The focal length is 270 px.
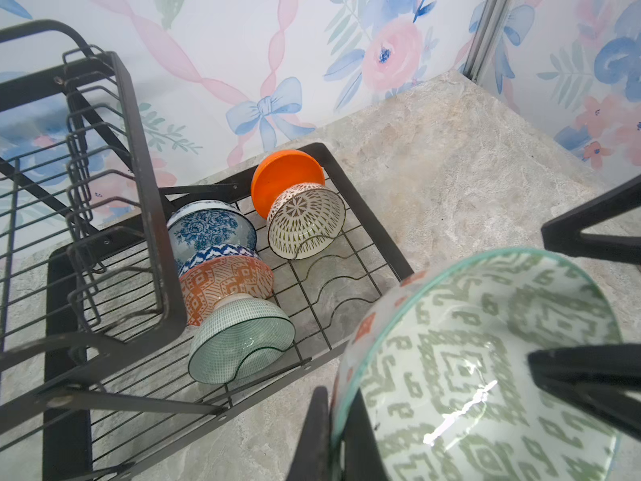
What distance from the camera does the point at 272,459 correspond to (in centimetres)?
30.0

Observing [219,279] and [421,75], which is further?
[421,75]

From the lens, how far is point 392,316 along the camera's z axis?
78 mm

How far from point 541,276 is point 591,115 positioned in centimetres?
61.3

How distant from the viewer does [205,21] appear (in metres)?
0.371

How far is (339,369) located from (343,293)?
11.88 inches

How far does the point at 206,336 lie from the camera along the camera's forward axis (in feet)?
0.844

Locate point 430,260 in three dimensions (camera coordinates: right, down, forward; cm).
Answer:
(16.7, 2.9, 39.9)

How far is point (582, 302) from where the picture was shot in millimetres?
93

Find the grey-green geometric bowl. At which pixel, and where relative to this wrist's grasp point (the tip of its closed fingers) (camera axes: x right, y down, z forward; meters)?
[477,367], offset (0.074, 0.006, 0.035)

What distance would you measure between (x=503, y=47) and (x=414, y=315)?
0.712m

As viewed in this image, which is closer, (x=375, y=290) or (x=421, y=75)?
(x=375, y=290)

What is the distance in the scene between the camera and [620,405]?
3.06 inches

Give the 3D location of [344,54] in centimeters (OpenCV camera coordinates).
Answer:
(4.5, -31.1, 48.7)

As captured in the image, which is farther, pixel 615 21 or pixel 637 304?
pixel 615 21

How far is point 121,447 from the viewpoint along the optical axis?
319 millimetres

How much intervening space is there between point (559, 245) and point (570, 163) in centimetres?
48.1

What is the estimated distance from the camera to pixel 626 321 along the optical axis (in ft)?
1.088
